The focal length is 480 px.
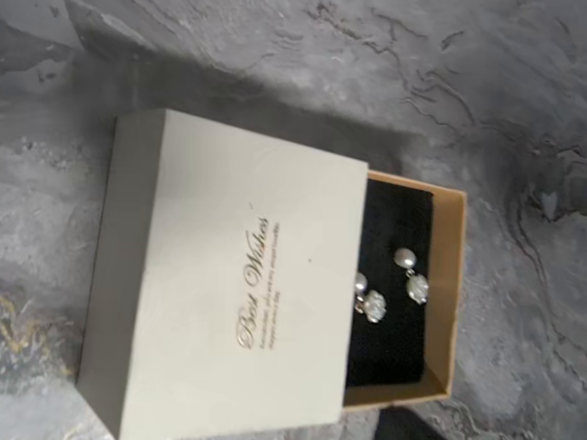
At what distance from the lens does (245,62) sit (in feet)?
0.645

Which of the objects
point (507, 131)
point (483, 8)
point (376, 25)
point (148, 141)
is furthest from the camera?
point (507, 131)

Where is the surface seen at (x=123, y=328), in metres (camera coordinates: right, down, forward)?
(-0.051, 0.031, 0.138)

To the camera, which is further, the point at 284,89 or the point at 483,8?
the point at 483,8

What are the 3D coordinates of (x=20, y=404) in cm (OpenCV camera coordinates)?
(-8.9, 5.8, 14.4)

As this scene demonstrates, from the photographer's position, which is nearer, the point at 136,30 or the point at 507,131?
the point at 136,30

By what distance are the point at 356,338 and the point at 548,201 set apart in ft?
0.722

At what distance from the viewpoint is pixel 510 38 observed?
34.1cm

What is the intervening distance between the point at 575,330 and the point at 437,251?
0.712 feet

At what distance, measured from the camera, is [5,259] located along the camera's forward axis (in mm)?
135

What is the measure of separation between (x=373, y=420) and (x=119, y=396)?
0.550 ft

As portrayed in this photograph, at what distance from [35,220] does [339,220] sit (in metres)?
0.108

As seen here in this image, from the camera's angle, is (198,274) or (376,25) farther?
(376,25)

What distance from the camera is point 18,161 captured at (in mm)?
135

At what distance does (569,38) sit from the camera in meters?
0.397

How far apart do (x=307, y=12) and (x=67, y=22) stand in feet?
0.373

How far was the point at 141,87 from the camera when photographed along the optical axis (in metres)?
0.164

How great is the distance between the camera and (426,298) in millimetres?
259

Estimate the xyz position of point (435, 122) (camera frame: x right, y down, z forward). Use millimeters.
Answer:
(72, -52, 292)

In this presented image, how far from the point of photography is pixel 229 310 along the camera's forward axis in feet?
0.513

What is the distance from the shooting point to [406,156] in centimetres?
27.6

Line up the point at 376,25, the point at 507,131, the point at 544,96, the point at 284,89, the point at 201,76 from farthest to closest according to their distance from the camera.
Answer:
the point at 544,96 > the point at 507,131 > the point at 376,25 > the point at 284,89 > the point at 201,76
